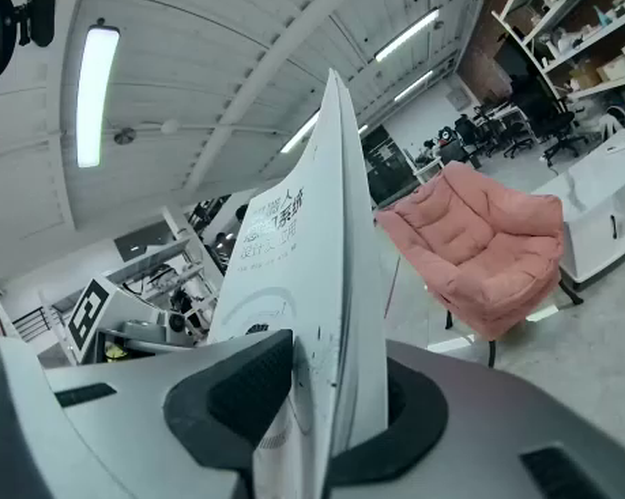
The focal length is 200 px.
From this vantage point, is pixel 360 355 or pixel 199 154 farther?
pixel 199 154

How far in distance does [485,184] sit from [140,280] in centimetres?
368.6

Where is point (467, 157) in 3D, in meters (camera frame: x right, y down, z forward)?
(3.129, -1.803, 3.307)

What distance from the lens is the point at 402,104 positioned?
4.513 meters

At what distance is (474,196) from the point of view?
937mm

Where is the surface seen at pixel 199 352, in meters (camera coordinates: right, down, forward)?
(-0.047, 0.044, 0.076)

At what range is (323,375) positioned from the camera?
0.092 m

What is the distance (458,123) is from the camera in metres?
4.037

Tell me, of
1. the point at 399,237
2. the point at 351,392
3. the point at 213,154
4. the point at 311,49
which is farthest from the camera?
the point at 213,154

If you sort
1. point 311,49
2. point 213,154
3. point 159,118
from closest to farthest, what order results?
1. point 159,118
2. point 311,49
3. point 213,154

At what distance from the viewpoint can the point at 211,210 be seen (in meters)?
5.329

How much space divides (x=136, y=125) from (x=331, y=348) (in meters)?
2.532

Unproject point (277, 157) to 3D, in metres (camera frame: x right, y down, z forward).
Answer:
(-0.866, -2.243, 4.661)

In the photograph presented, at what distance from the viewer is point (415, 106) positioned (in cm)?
446.4

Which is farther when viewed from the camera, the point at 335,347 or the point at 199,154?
the point at 199,154

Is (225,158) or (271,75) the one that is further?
(225,158)

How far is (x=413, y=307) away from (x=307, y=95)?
352.5 cm

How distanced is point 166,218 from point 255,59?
271.4 cm

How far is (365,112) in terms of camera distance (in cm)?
479.5

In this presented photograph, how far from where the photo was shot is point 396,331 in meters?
1.572

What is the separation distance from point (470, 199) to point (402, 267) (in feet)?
5.243

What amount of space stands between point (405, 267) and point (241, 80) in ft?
9.867

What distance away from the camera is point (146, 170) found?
2.216 m
